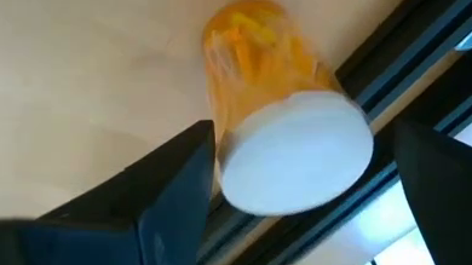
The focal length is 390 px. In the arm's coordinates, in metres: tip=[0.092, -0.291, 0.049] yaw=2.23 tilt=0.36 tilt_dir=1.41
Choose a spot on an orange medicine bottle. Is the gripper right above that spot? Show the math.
Orange medicine bottle: at (264, 61)
Spot straight below the gripper: (301, 143)
Offset right in the image ≈ -0.006 m
Offset up in the image ≈ 0.015 m
Image right, in the arm's axes = (cos(yaw), sin(yaw)) = (cos(2.23), sin(2.23)) = (-0.612, 0.790)
Image up, in the arm's axes = (-sin(yaw), cos(yaw)) = (-0.790, -0.612)
Move = offset right · image right + offset up · image up = -0.006 · (-0.612, 0.790) + 0.015 · (-0.790, -0.612) = (-0.008, -0.014) m
New position = tip + move = (0.092, -0.291) + (-0.008, -0.014) = (0.084, -0.305) m
Distance to move = √((-0.008)² + (-0.014)²) = 0.016 m
Lined up (within 0.02 m)? 0.016 < 0.02, so yes
